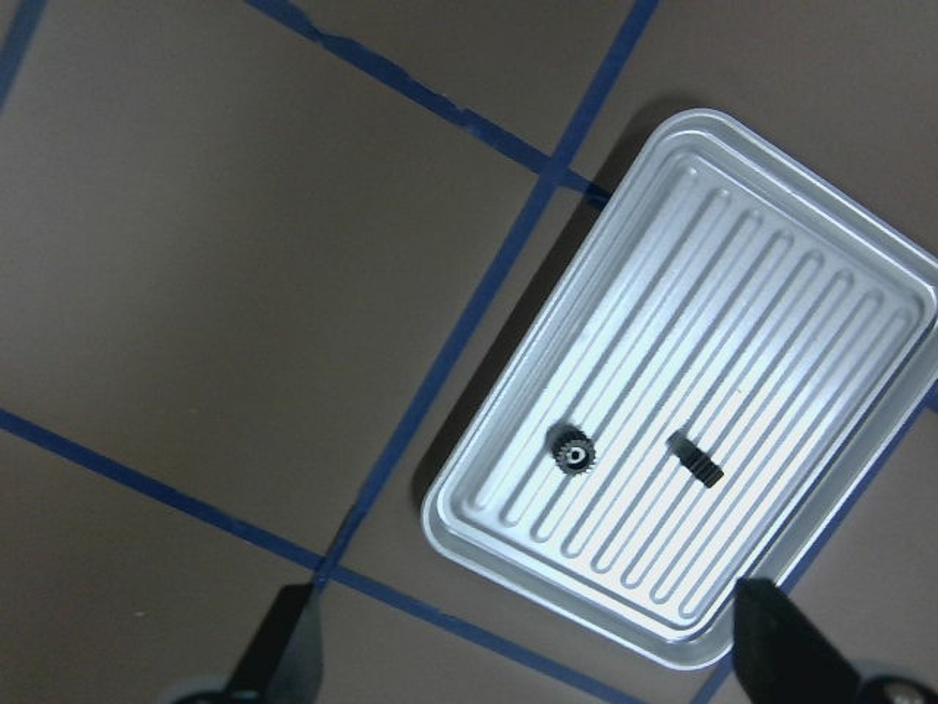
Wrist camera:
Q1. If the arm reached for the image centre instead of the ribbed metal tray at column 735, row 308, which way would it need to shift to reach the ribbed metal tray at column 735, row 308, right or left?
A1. right

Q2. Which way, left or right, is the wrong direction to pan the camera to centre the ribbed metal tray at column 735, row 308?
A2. left

